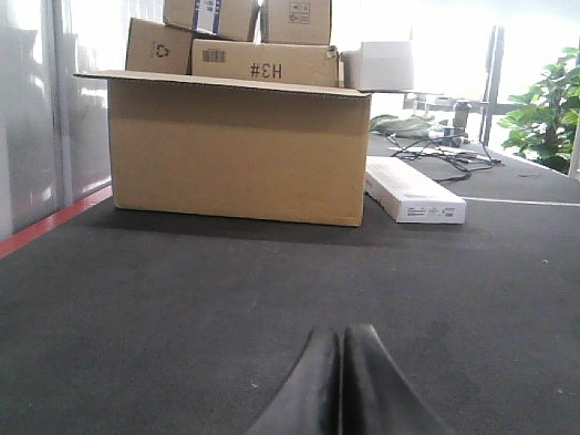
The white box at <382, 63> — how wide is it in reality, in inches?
Around 3.0 in.
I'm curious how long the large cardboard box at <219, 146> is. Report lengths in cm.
Around 43.9 cm.
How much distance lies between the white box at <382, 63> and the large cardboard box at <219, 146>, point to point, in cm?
Around 31.1 cm.
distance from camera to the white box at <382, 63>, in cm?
Around 86.1 cm.
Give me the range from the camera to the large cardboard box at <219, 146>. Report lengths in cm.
Around 94.6 cm.
